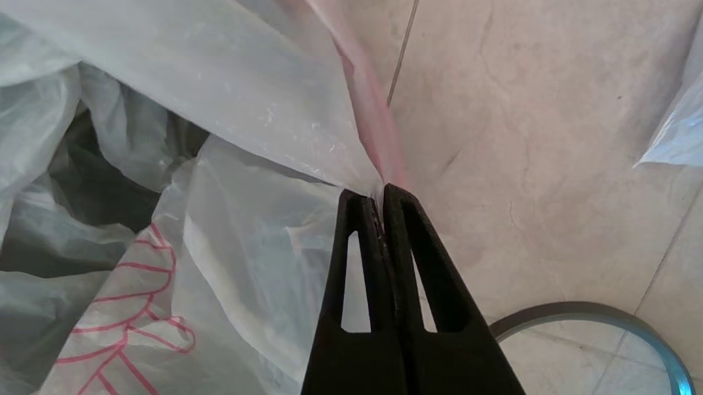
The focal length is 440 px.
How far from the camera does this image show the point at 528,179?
1.358 feet

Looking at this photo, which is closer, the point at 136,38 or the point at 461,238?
the point at 136,38

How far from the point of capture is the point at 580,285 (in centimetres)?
43.8

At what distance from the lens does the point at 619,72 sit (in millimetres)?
370

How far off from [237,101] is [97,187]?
0.543 ft

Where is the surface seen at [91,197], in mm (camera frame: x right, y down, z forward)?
(-148, 0, 246)

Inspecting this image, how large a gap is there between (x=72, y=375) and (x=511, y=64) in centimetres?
37.8

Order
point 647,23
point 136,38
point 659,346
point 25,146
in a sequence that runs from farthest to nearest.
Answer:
1. point 659,346
2. point 647,23
3. point 25,146
4. point 136,38

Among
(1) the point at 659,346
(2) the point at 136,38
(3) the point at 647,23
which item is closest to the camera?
(2) the point at 136,38

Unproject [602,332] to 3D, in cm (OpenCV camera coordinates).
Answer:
(26.1, 14.0, 44.8)

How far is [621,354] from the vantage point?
1.482ft

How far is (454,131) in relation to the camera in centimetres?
40.7

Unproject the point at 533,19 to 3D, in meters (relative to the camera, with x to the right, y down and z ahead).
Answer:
(0.150, -0.147, 0.368)

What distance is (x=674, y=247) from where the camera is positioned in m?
0.41

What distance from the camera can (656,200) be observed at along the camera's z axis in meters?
0.40

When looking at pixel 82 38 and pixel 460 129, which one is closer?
pixel 82 38

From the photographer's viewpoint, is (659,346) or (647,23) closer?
(647,23)

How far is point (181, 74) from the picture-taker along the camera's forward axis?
12.9 cm

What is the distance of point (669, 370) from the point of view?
0.45 meters

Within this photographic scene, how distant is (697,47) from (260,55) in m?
0.38

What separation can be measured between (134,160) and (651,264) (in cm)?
45.8

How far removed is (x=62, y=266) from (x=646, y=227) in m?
0.47

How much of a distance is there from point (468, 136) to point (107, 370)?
0.34 metres
